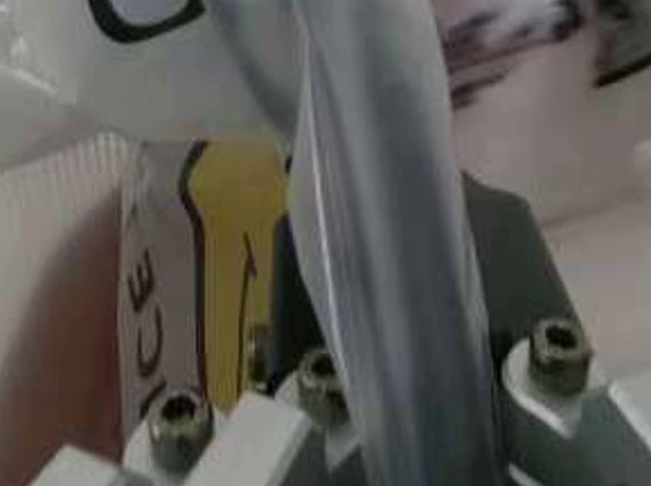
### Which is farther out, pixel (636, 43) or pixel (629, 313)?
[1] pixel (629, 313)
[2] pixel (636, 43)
[1]

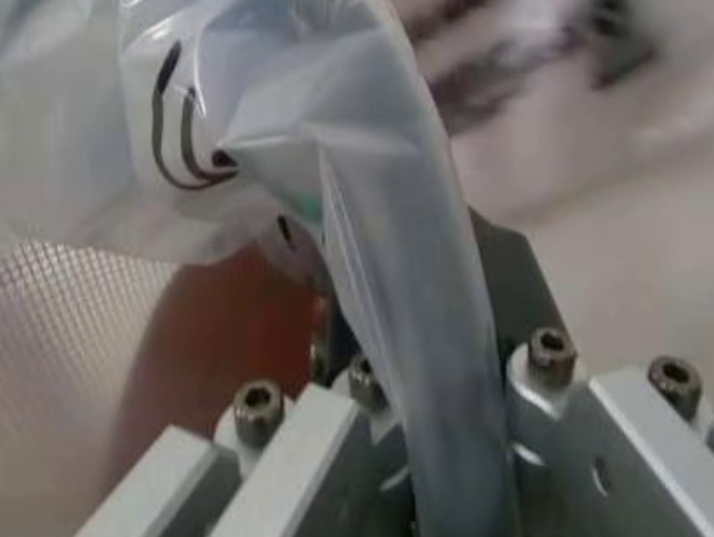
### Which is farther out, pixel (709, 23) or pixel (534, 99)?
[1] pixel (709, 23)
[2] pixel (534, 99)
[2]

